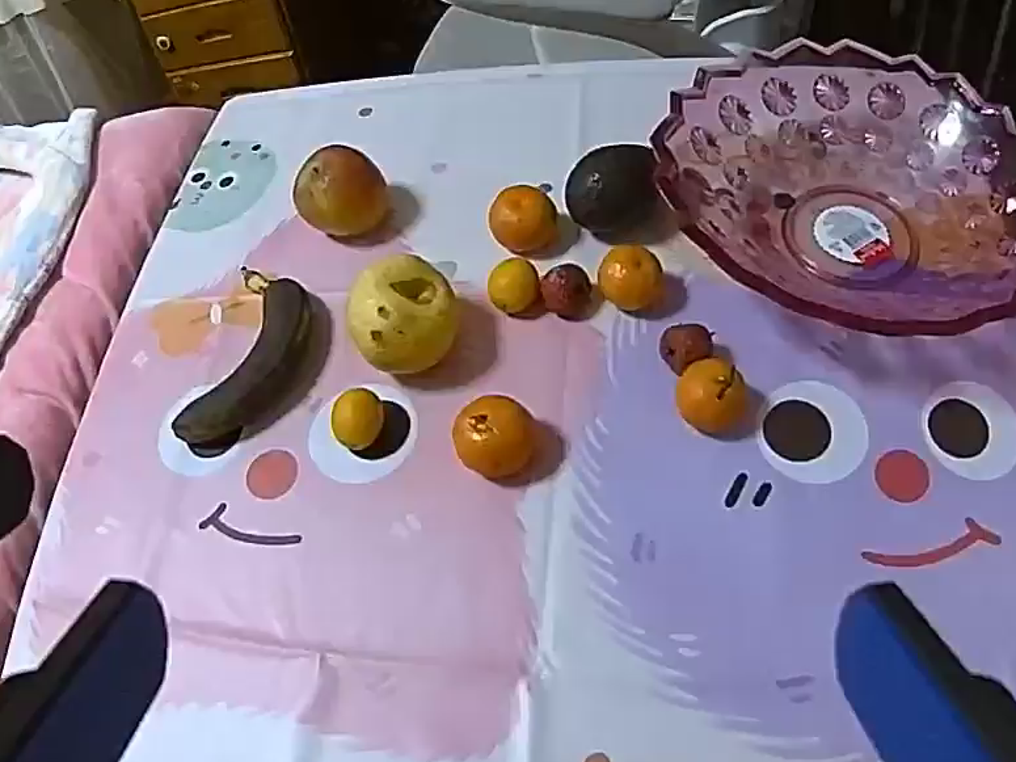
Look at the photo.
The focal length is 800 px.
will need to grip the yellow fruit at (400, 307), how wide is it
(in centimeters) That'd be about 6.7cm.
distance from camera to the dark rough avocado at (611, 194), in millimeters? 509mm.
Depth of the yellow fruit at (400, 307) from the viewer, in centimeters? That's 46.1cm.
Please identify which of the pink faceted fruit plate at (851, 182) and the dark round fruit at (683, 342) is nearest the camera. That's the dark round fruit.
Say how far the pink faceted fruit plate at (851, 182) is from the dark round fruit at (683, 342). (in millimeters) That's roughly 211mm.
